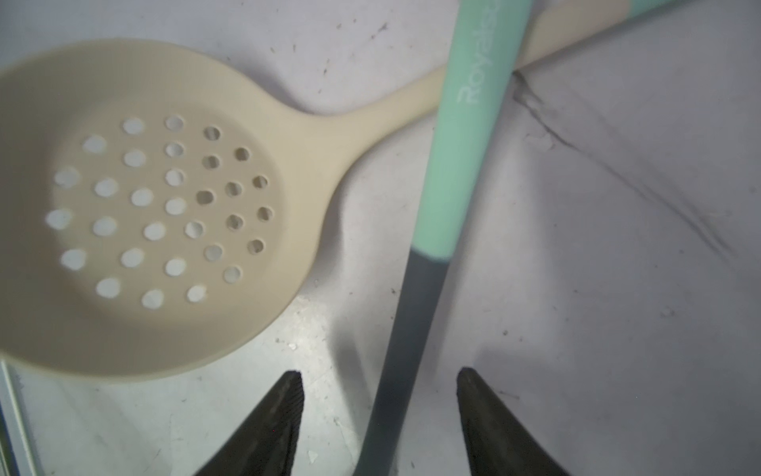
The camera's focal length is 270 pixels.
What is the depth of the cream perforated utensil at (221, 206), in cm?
9.1
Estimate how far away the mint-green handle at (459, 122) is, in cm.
8.2
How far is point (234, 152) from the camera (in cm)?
10.8
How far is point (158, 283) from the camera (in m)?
0.09
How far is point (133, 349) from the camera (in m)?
0.08
